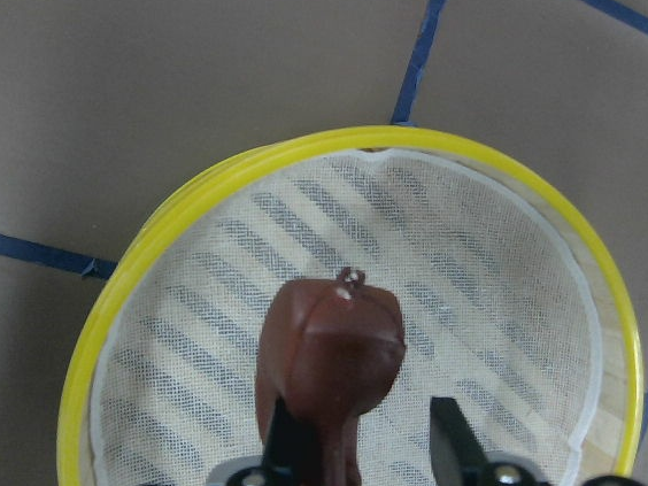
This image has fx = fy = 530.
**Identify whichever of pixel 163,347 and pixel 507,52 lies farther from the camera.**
pixel 507,52

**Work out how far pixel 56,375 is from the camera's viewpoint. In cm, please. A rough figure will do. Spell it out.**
twenty-eight centimetres

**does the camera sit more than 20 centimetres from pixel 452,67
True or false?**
true

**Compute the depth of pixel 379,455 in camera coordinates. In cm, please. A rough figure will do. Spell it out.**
twenty-four centimetres

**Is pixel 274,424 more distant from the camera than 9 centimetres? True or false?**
true

